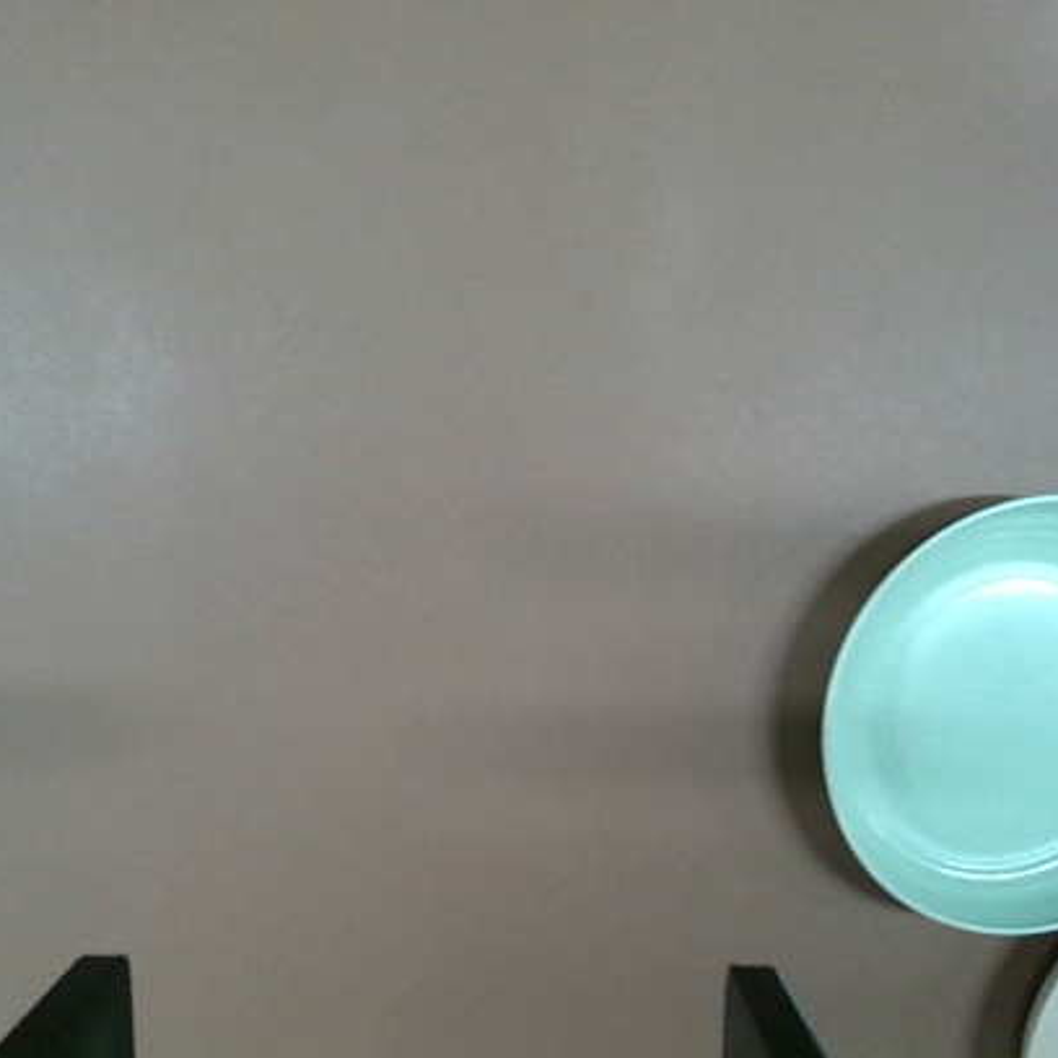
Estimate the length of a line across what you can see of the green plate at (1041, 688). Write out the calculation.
True size: about 19.5 cm
Opposite edges: (1037, 499), (1037, 929)
Size in the image = 929 - 499 = 430 px
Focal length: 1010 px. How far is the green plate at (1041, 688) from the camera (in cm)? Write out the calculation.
Distance from the camera = focal length * true size / size in the image = 1010 * 19.5 / 430 = 45.8 cm
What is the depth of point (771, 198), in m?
0.413
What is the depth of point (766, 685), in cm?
45.0
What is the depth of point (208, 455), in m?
0.411
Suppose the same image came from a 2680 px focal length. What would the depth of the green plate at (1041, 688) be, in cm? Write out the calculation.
Distance from the camera = focal length * true size / size in the image = 2680 * 19.5 / 430 = 121.5 cm
